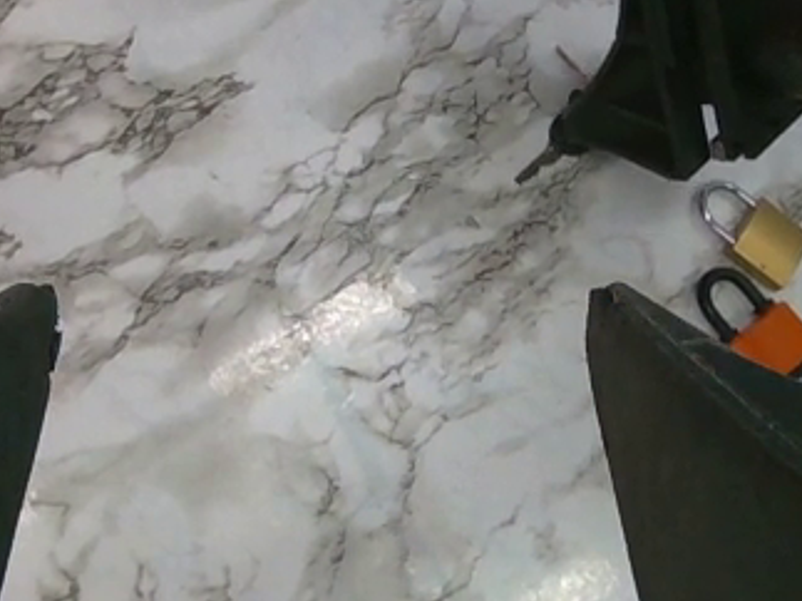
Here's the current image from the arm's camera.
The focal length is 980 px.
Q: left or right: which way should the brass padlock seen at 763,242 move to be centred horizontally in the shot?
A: left
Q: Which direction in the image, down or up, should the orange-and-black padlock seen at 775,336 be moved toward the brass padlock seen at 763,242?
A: up
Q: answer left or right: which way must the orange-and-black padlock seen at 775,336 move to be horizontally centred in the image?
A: left
